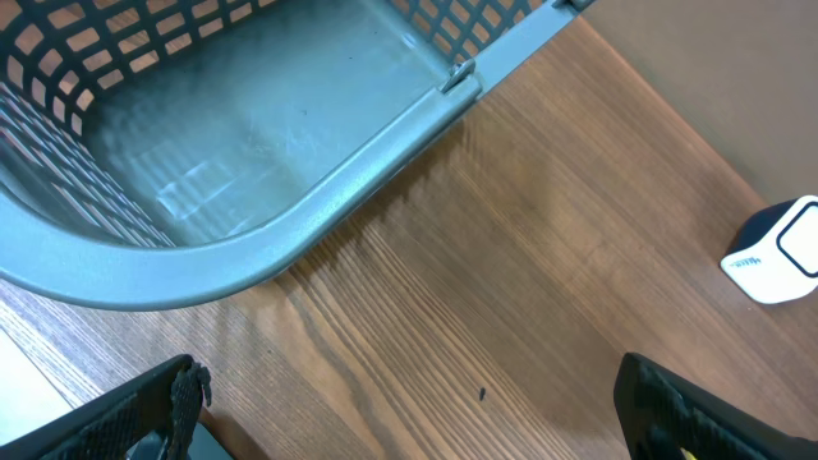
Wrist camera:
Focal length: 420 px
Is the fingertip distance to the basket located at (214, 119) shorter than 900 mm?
yes
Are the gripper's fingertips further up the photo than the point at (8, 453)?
yes
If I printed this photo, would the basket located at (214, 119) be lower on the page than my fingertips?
no
